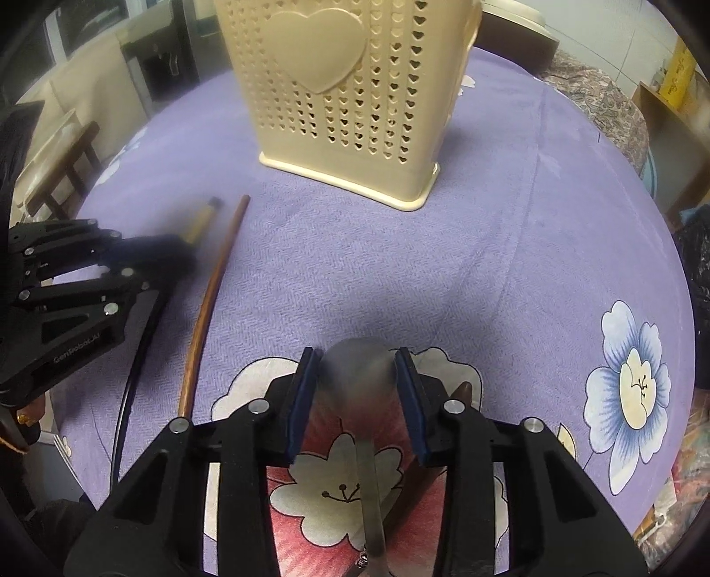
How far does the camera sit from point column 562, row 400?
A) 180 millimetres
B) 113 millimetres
B

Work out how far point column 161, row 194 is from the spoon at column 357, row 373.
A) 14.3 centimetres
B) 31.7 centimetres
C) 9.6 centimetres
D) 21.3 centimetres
D

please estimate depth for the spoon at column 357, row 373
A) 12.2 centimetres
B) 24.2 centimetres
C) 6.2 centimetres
A

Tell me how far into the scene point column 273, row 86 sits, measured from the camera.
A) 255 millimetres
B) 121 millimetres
B

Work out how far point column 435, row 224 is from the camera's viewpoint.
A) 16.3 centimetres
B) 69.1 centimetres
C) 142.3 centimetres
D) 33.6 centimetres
A

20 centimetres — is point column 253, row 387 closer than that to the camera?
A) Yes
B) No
A

